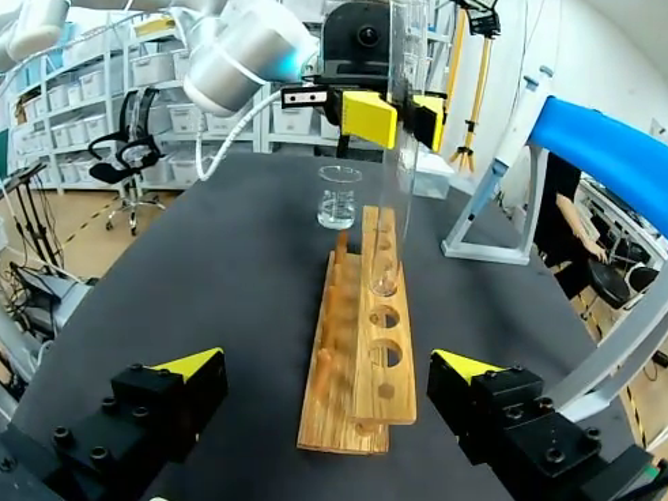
(1) What's the distance from my viewpoint to the rack seen at 365,345? Round it. Tell me briefly.
Solution: About 17 centimeters from the camera.
(2) How far is the point at 336,199 from where the picture was taken? Round it. Tell me briefly.
Solution: Maybe 41 centimeters.
(3) Report the depth value at the held tube seen at 395,207. Round it. Tell me briefly.
Solution: 17 centimeters.
(4) How far is the point at 539,323 from where the picture was taken? Round it. Tell me briefly.
Solution: Approximately 30 centimeters.
